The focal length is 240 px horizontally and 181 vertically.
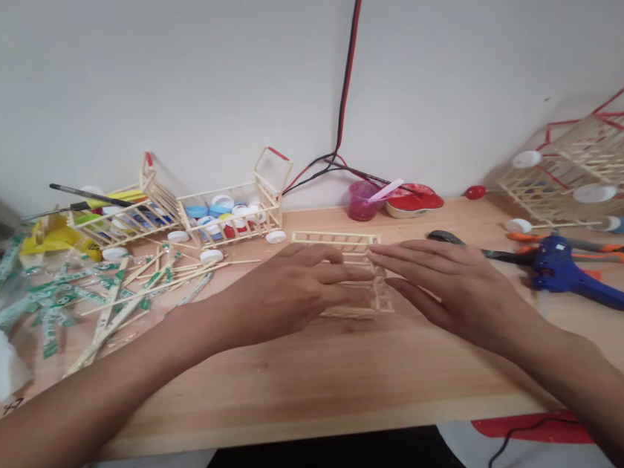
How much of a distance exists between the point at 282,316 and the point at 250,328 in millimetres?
25

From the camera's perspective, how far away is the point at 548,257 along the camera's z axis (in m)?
0.342

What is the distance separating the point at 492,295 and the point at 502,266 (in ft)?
0.709

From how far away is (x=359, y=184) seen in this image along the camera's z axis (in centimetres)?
41.8

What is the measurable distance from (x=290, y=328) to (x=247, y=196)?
0.298 metres

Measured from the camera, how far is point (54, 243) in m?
0.293

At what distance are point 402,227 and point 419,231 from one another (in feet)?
0.089

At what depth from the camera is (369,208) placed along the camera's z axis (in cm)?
41.3

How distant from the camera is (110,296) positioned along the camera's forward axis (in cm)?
27.8

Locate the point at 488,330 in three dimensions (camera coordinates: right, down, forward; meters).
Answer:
(0.135, 0.099, 0.196)

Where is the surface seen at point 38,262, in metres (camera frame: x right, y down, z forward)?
(-0.398, 0.055, 0.291)

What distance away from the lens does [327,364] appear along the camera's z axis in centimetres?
24.2

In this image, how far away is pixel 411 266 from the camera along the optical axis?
0.228 m

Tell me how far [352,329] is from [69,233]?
0.443 metres

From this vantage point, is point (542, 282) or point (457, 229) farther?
point (457, 229)

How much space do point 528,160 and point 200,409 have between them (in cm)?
58.4

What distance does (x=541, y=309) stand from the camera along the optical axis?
0.312 metres

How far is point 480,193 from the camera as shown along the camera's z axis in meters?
0.476

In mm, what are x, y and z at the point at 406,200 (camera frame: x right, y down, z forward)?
(170, -81, 464)
